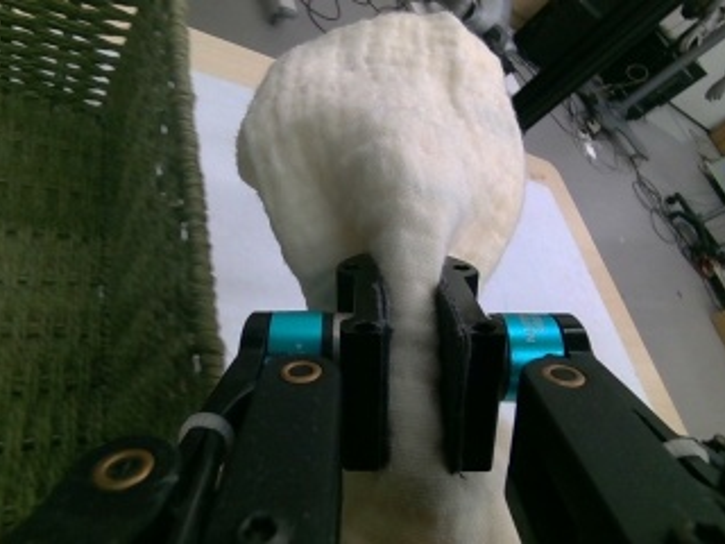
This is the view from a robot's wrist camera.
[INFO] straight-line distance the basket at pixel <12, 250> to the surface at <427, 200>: 211 mm
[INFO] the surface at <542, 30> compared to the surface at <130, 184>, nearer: The surface at <130, 184>
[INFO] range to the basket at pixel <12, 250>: 221 mm
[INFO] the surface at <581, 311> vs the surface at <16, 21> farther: The surface at <581, 311>
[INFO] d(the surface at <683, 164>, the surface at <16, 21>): 4633 mm
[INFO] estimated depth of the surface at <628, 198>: 2855 mm
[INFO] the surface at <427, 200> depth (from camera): 99 mm
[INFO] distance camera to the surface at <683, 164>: 3914 mm
